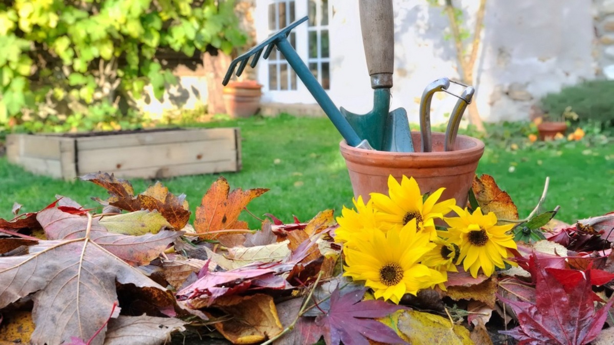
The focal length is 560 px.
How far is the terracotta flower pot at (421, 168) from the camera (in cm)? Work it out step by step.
Opposite edges: (339, 144), (483, 152)
True size across the line of sight ≈ 17.4 cm
Size in the image = √((483 − 339)² + (152 − 144)²) = 144 px
Distance = focal length × true size / size in the image = 560 × 17.4 / 144 = 67.7 cm
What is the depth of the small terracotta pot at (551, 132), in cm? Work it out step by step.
Opposite edges: (537, 131), (567, 127)
True size across the line of sight ≈ 24.5 cm
Size in the image = √((567 − 537)² + (131 − 127)²) = 30 px
Distance = focal length × true size / size in the image = 560 × 24.5 / 30 = 457.3 cm
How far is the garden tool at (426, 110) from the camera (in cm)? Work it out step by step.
Opposite edges: (442, 77), (422, 152)
True size across the line of sight ≈ 10.2 cm
Size in the image = √((442 − 422)² + (152 − 77)²) = 78 px
Distance = focal length × true size / size in the image = 560 × 10.2 / 78 = 73.2 cm
